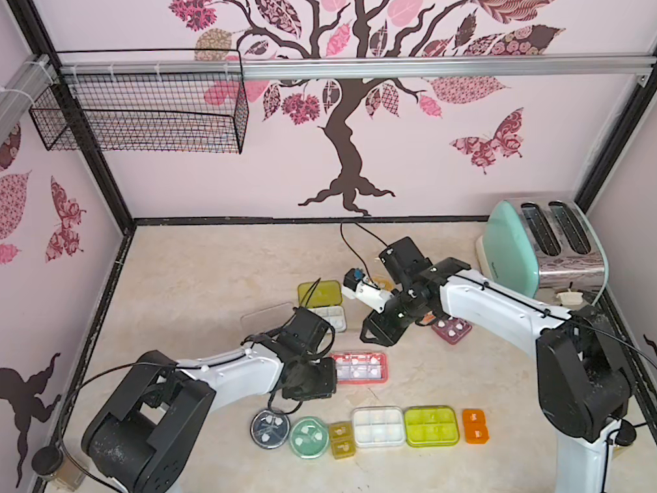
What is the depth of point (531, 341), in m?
0.552
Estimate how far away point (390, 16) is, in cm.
89.5
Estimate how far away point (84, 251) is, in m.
1.079
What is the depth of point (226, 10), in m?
0.868
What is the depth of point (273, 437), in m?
0.871
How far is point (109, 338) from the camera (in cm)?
101.3
